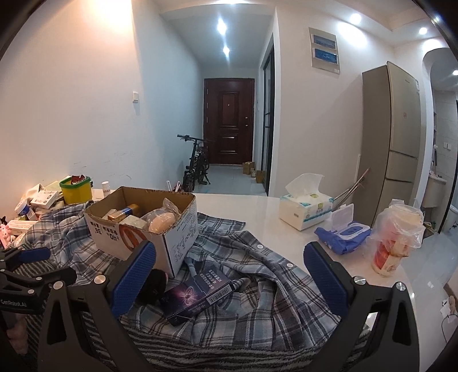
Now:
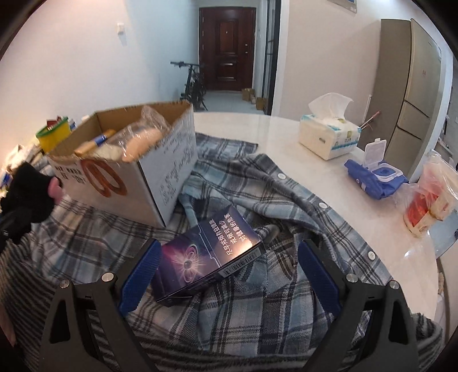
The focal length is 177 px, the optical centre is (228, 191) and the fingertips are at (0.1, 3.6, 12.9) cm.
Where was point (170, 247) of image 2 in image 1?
[176, 289]
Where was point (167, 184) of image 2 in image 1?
[178, 250]
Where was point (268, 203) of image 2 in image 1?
[245, 264]
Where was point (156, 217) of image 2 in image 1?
[169, 270]
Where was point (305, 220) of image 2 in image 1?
[266, 273]
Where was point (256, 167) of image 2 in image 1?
[241, 240]
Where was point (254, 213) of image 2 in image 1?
[234, 270]
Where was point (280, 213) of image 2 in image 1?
[250, 270]
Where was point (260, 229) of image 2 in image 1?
[237, 280]
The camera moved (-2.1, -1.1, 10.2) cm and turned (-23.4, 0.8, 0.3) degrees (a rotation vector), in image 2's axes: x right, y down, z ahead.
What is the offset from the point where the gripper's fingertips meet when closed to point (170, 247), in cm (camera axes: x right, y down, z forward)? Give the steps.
Match in image 1: (176, 289)
Lens distortion: too large to triangulate
Depth ≈ 13.7 cm
Right of the camera ≈ -4.8 cm
Down from the camera ≈ 4.8 cm
Offset = (right, down, depth) - fingertips = (-4.8, 4.8, 13.7) - (0.1, 3.6, 12.9) = (-4.9, 1.2, 0.8) cm
If I closed now, would that point be between the fingertips? maybe
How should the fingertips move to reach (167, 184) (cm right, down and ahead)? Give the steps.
Match in image 1: (178, 250)
Lens distortion: too large to triangulate
Depth ≈ 17.3 cm
Right of the camera ≈ -6.2 cm
Down from the camera ≈ -0.7 cm
Offset = (right, down, depth) - fingertips = (-6.2, -0.7, 17.3) - (0.1, 3.6, 12.9) = (-6.3, -4.3, 4.4) cm
If I closed now, would that point be between the fingertips? no
